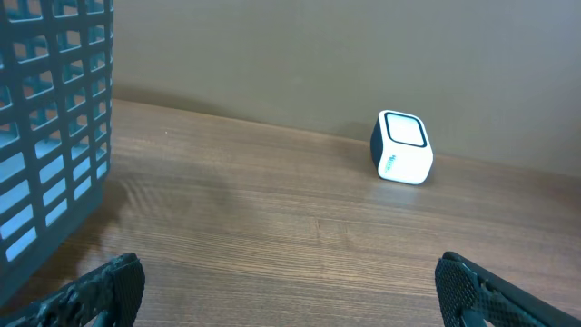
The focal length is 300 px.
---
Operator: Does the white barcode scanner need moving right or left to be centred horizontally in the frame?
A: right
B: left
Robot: B
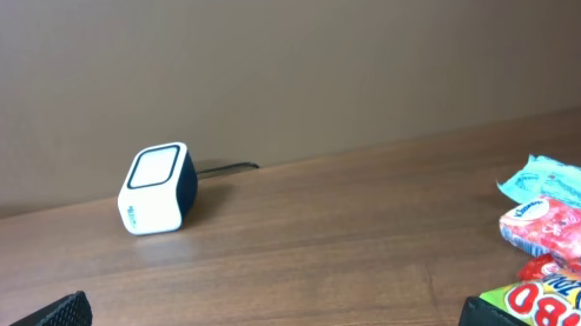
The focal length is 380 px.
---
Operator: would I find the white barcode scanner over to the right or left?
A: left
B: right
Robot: A
